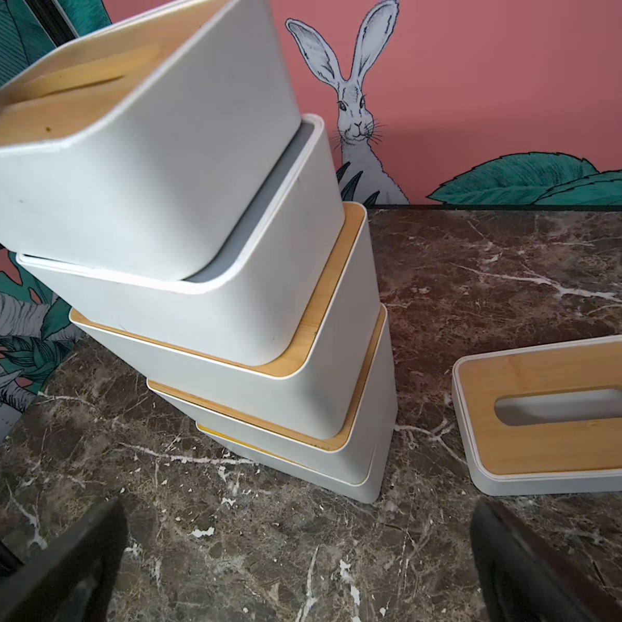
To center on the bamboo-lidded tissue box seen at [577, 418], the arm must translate right.
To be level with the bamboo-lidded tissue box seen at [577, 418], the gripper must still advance twenty-one centimetres.
